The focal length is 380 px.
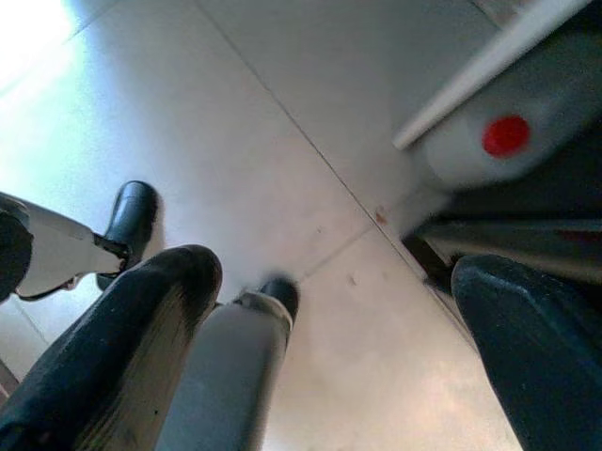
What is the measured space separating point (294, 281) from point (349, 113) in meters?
0.288

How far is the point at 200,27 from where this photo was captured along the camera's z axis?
615 millimetres

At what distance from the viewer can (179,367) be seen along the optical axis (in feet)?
0.277

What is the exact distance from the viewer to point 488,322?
83 mm

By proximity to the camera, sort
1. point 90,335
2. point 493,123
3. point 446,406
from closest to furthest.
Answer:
point 90,335
point 493,123
point 446,406

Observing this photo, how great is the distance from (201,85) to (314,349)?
47.1cm

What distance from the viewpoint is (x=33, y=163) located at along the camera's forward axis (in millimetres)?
637

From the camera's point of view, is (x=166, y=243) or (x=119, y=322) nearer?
(x=119, y=322)

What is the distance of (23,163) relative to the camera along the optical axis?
2.092 ft

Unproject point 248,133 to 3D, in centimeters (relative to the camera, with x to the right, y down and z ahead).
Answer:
(-8.6, -14.2, 62.2)

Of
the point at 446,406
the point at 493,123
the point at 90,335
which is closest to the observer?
the point at 90,335

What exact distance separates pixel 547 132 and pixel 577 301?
15.43 inches

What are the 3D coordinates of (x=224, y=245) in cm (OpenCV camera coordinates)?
(-12.7, 4.1, 63.2)

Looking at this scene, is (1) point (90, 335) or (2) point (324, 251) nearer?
(1) point (90, 335)

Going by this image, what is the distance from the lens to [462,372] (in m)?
0.616

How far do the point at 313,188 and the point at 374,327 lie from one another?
0.817 feet

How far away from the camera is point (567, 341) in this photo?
61 millimetres

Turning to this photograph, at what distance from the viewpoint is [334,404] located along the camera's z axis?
2.056ft

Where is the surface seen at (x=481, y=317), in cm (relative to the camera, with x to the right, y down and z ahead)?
(4.1, 2.2, 8.6)

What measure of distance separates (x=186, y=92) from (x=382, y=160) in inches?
13.28

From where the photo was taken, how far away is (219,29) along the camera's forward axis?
61.4 cm

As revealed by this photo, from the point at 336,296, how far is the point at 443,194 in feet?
0.788

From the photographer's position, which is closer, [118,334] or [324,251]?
[118,334]
